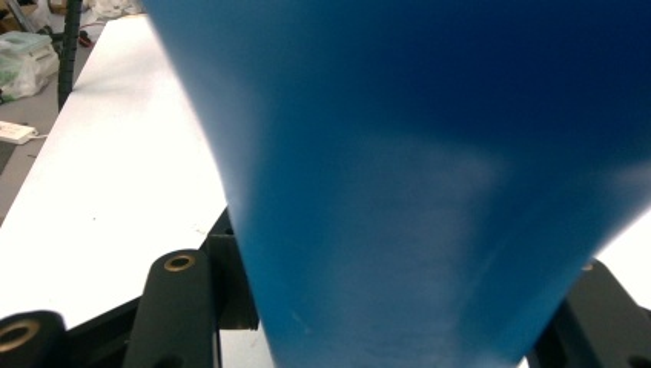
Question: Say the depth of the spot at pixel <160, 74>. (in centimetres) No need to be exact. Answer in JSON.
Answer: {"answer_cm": 35}

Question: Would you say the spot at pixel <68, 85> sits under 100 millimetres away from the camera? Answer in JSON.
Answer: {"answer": false}

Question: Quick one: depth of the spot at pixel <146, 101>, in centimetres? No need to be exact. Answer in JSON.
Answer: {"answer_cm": 31}

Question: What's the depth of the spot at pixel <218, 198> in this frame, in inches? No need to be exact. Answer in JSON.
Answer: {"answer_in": 9}

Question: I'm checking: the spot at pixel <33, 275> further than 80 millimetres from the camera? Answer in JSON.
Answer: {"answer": true}

